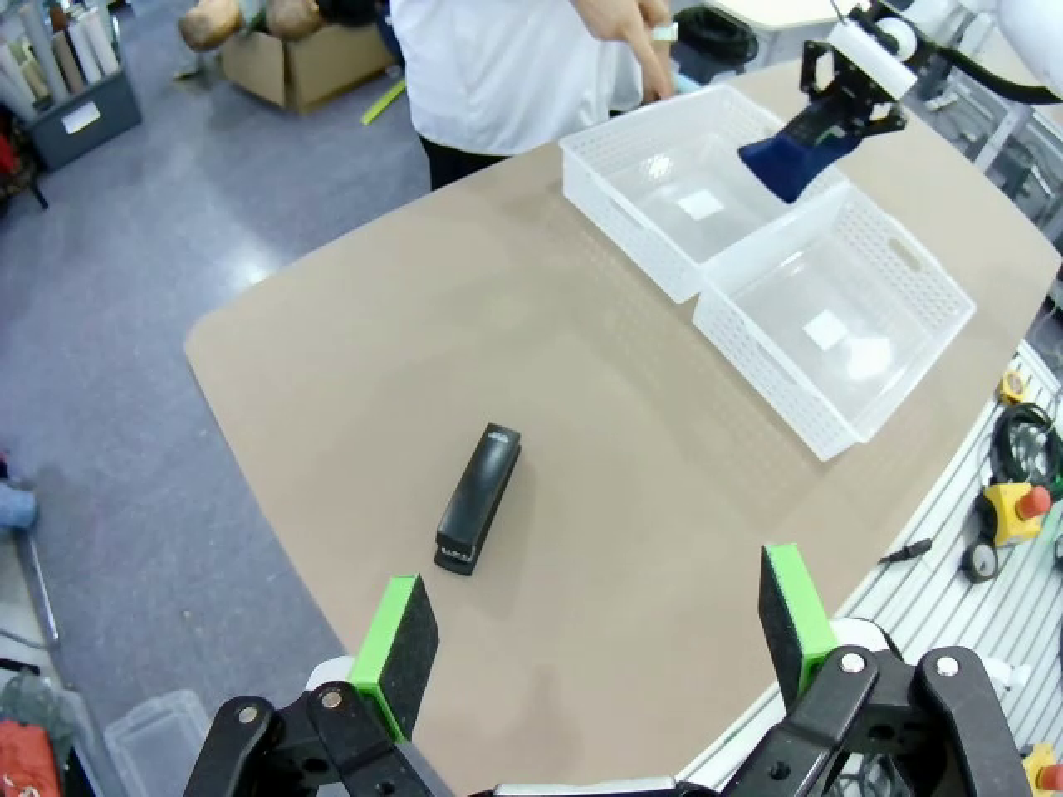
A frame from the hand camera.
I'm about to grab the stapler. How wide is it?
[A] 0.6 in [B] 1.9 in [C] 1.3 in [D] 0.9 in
C
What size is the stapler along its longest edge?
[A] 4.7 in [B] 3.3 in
A
